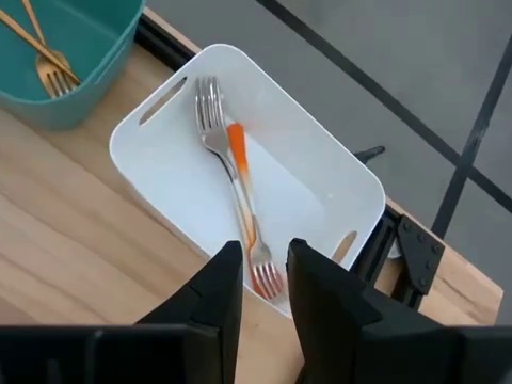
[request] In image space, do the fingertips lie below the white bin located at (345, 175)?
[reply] Yes.
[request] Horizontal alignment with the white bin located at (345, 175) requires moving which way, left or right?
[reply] I'm going with right.
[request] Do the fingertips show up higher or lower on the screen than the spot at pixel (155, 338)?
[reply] In the image, the fingertips appear higher than the spot at pixel (155, 338).
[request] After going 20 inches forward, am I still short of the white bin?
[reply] no
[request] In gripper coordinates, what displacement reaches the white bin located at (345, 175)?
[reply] Go 3.3 inches right, 1.4 inches down and 7.7 inches forward.
